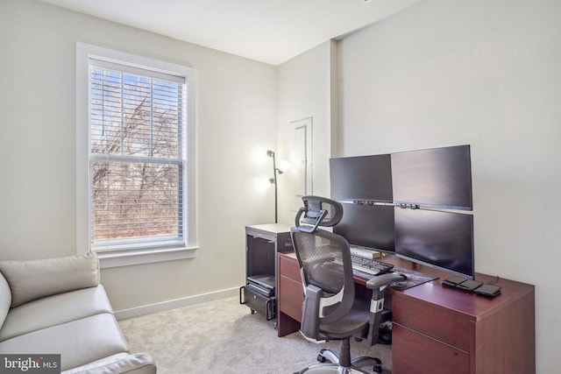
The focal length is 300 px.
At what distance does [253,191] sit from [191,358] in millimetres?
1886

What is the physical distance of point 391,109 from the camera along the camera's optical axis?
2.56 m

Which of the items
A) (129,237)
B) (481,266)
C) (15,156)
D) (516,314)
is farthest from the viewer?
(129,237)

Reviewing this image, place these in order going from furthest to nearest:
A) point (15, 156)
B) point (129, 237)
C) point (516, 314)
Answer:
point (129, 237) → point (15, 156) → point (516, 314)

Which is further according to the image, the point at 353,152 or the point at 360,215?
the point at 353,152

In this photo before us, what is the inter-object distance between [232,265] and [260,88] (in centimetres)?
214

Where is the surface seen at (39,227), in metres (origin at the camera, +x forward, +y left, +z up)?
(2.48, 1.98, -0.33)

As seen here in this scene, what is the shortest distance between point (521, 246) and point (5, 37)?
3.93 meters

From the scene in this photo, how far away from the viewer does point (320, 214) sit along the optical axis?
175cm

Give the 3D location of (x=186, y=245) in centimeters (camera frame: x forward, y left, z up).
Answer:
(318, 99, -62)

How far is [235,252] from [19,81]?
248 centimetres

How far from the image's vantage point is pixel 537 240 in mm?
1753

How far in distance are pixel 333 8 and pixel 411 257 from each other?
205 cm

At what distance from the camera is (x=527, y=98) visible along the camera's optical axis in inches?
70.2

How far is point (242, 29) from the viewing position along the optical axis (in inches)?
112

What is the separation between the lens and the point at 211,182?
3.32m

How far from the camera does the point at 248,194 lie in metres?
3.58

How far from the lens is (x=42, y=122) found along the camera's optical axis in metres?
2.48

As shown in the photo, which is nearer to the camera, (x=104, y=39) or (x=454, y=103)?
(x=454, y=103)

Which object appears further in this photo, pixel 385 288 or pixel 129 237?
pixel 129 237

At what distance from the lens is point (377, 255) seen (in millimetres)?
2387

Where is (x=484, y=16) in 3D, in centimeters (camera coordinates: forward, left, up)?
(197, -133, 112)

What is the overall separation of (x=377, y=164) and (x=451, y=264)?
896mm
